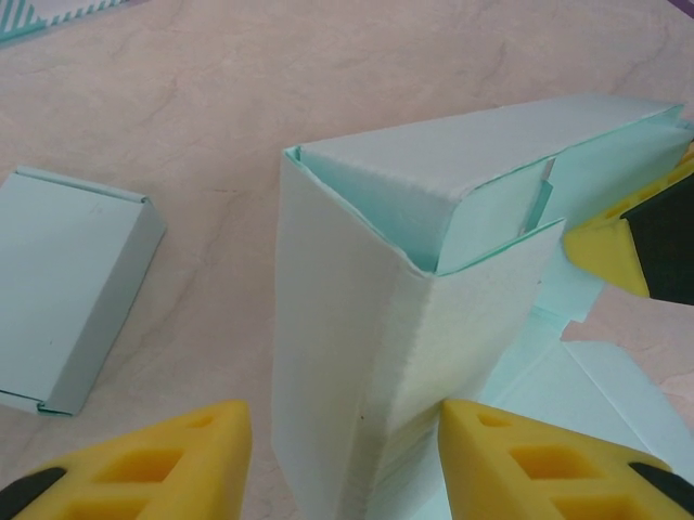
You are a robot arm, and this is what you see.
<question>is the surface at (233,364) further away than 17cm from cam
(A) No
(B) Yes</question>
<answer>B</answer>
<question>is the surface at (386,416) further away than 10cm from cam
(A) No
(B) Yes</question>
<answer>A</answer>
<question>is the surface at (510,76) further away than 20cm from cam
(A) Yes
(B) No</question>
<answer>A</answer>
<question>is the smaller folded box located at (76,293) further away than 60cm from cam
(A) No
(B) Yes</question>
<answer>A</answer>
